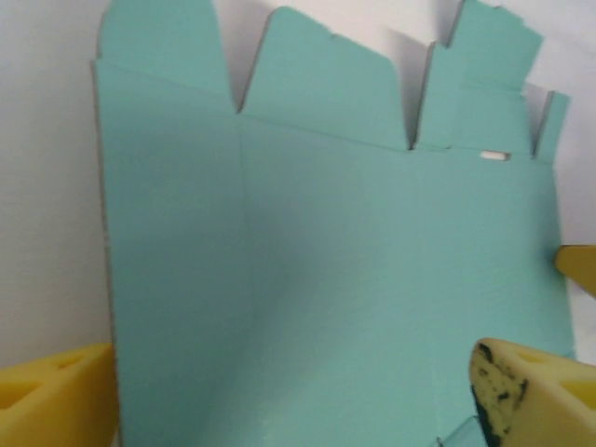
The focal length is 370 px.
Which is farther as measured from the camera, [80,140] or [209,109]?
[209,109]

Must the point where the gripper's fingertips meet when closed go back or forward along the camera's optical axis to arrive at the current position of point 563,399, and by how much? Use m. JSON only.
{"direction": "back", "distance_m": 0.031}

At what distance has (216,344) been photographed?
11.8cm

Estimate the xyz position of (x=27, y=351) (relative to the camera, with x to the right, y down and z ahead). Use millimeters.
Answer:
(-68, 33, 92)

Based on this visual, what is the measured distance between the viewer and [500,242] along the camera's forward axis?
23.4 centimetres

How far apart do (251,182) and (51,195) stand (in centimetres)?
6.3

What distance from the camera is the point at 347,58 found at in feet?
0.553

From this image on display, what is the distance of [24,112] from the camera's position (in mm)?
96

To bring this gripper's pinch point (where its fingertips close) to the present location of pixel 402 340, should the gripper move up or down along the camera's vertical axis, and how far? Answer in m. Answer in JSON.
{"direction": "down", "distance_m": 0.023}

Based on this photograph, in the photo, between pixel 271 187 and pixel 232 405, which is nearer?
pixel 232 405

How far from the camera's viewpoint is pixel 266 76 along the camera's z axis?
0.142 meters

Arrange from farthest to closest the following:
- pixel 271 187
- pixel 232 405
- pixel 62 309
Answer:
1. pixel 271 187
2. pixel 232 405
3. pixel 62 309

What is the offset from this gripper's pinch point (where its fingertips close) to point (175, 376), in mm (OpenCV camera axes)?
(-37, 10, 13)

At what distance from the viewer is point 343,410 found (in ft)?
0.501

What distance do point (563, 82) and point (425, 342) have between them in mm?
276

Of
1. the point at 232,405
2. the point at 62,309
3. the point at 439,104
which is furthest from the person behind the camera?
the point at 439,104

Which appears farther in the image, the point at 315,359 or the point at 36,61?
the point at 315,359

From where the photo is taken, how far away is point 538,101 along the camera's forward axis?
27.9 centimetres

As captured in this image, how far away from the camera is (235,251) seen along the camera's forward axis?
5.02 inches

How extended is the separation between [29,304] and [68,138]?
0.046 meters

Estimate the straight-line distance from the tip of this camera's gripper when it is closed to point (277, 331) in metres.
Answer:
0.046

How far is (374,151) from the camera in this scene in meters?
0.178

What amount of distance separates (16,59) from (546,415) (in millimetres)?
146

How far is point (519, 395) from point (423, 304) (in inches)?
4.62

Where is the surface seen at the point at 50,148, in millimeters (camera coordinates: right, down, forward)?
(-66, -20, 99)

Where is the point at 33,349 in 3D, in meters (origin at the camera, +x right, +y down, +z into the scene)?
(-0.067, 0.032, 0.093)

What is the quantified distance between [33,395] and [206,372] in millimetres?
55
